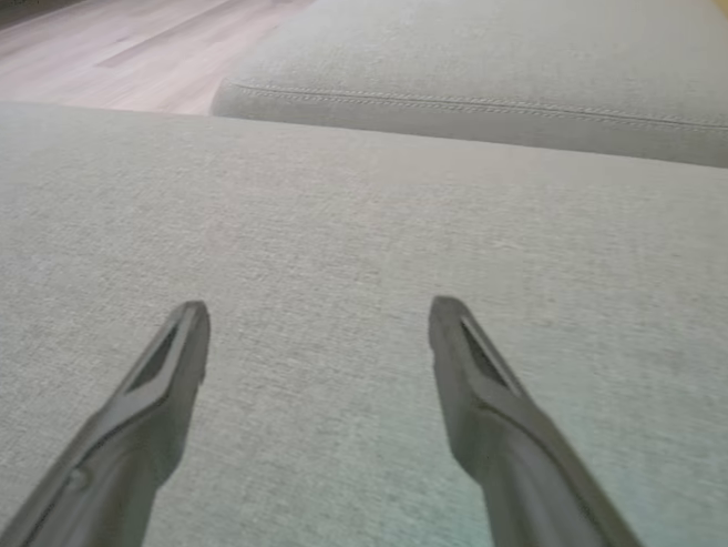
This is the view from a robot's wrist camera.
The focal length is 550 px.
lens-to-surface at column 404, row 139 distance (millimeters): 346
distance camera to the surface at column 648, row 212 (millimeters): 254
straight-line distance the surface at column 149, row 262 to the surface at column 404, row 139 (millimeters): 188
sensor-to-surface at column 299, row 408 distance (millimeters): 162
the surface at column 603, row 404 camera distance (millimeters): 164
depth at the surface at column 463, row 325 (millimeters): 98
